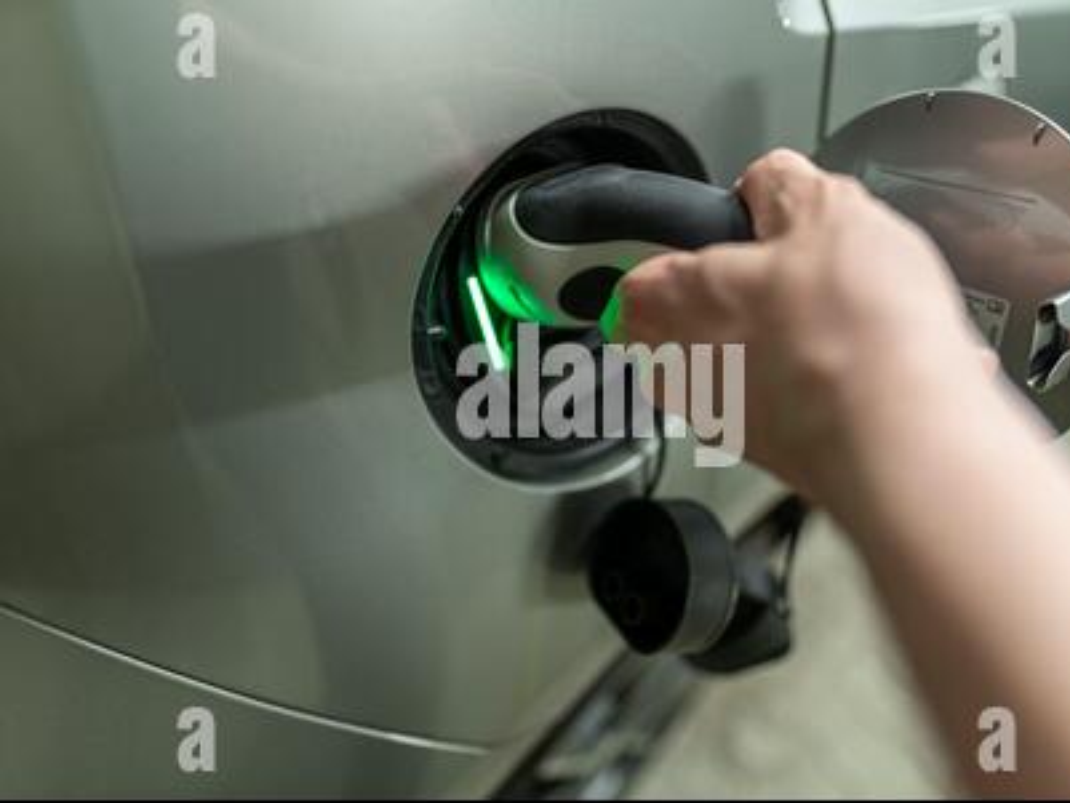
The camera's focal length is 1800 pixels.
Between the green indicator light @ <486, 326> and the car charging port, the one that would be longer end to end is the car charging port.
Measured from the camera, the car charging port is 80.2 centimeters away.
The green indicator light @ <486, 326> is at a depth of 79.6 centimeters.
